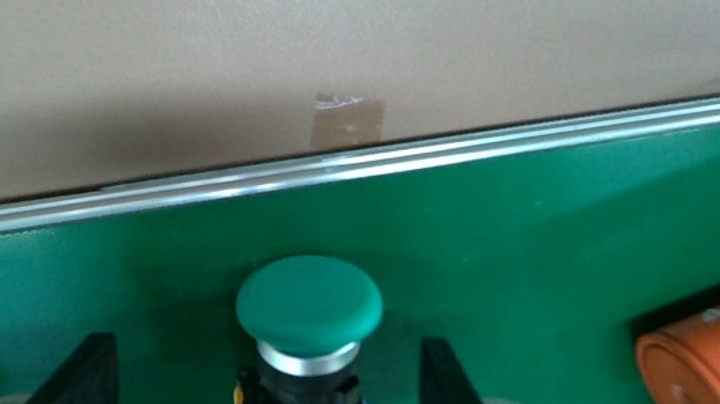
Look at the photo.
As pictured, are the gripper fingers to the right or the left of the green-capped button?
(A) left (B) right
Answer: (A) left
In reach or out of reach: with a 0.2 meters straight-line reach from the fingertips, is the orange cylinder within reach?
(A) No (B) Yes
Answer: (B) Yes
